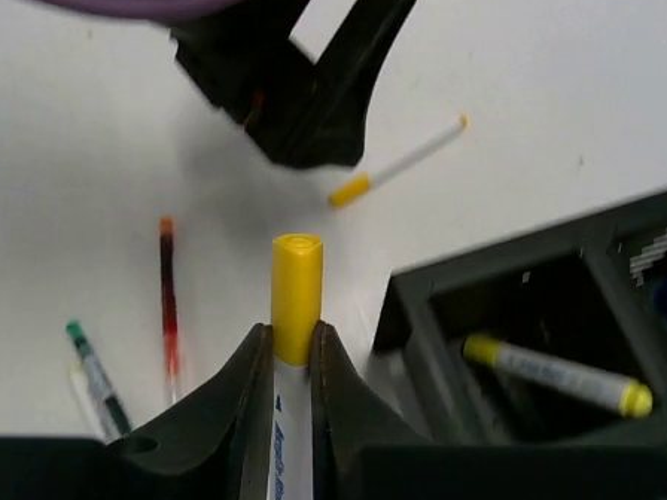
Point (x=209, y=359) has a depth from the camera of 37.6 cm.
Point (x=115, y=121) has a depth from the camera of 45.4 cm.
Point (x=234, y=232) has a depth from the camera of 41.5 cm.
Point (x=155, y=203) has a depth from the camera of 42.4 cm.
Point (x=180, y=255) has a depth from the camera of 40.7 cm.
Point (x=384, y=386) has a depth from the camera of 37.0 cm.
